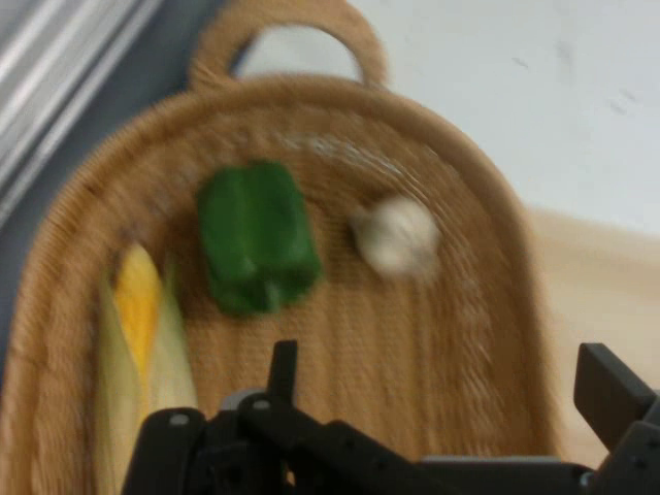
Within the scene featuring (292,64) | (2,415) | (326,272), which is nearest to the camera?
(2,415)

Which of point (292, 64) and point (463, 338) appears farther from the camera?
point (292, 64)

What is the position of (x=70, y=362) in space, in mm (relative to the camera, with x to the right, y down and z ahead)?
(-139, 62, 336)

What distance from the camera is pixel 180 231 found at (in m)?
0.389

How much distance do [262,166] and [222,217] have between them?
1.49 inches

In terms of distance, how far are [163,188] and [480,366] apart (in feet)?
0.703

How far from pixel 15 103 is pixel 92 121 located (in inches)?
3.17

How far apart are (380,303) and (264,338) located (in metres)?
0.074

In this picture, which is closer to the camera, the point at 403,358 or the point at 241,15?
the point at 241,15

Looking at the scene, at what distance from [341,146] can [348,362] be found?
0.133 meters

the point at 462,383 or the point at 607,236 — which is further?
the point at 607,236

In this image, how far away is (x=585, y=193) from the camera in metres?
0.421

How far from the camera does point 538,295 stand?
32.1cm

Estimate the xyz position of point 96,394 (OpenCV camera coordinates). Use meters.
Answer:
(-0.121, 0.077, 0.325)

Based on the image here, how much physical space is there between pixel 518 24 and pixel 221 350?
12.52 inches

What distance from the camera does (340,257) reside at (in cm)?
39.3

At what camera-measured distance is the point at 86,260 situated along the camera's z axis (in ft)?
1.150

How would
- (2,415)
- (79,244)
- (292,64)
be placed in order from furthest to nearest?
(292,64), (79,244), (2,415)

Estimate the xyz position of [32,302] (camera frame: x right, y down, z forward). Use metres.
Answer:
(-0.151, 0.028, 0.319)

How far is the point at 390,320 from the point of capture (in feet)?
1.251

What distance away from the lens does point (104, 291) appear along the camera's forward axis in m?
0.348

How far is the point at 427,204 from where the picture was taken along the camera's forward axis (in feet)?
1.248

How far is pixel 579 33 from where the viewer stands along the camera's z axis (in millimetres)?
464
